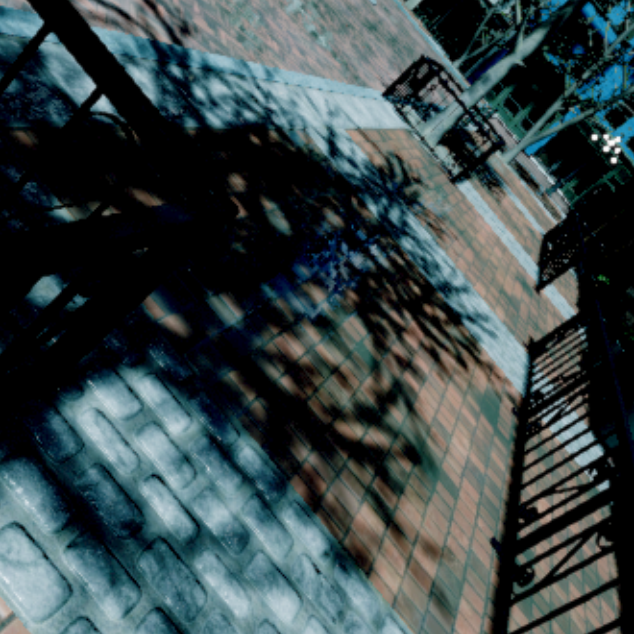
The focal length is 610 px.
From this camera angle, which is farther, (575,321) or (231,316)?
(575,321)

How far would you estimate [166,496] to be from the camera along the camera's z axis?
8.24ft

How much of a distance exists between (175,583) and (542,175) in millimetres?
34179

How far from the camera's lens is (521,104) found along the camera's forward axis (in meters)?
31.5

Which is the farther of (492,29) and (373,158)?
(492,29)

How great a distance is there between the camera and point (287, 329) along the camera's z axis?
3865mm

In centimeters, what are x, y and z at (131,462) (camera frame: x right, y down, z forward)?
(-67, 53, 249)

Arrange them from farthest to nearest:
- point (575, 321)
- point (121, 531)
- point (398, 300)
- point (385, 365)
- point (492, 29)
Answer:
point (492, 29)
point (575, 321)
point (398, 300)
point (385, 365)
point (121, 531)

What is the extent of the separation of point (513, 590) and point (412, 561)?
104cm

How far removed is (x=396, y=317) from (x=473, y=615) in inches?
93.6

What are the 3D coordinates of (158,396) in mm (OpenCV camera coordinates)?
(-651, 324, 2778)

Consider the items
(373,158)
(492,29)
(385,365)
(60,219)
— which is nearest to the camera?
(60,219)

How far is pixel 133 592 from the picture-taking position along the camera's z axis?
7.24 ft

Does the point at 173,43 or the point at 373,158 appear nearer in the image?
the point at 173,43

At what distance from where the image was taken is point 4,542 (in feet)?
6.65

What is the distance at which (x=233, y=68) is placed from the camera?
5.86m

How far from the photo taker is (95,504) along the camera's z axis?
2.29m

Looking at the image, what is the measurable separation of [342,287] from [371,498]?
1815mm

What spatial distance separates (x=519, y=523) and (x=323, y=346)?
183 cm

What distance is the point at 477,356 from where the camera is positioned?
6097 millimetres

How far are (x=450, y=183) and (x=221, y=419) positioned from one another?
8.58 m

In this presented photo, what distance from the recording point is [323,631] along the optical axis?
105 inches

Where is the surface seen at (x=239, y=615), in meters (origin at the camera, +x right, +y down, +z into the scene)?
(-0.26, 1.08, 2.43)
